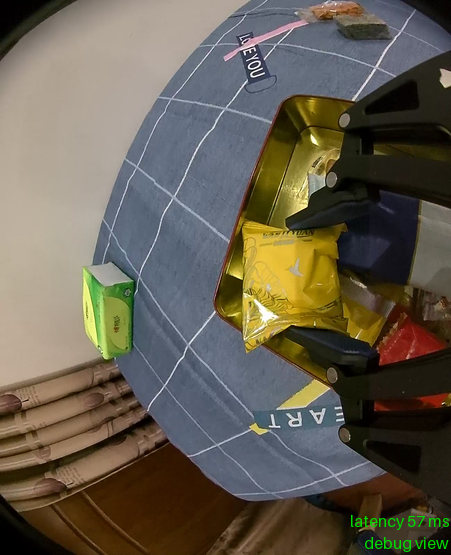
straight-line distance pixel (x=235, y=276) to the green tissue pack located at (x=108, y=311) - 21.8 centimeters.
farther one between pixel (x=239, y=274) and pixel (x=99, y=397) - Pixel (x=99, y=397).
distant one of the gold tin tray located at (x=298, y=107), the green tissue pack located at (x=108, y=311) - The green tissue pack.
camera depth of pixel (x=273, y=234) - 12.0 centimeters.
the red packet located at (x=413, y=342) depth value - 9.5 centimeters.
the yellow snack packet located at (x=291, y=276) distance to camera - 10.7 centimeters.
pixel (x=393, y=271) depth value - 10.0 centimeters.
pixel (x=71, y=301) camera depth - 41.6 centimeters.
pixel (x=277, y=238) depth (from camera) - 11.7 centimeters.
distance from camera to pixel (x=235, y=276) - 15.9 centimeters.
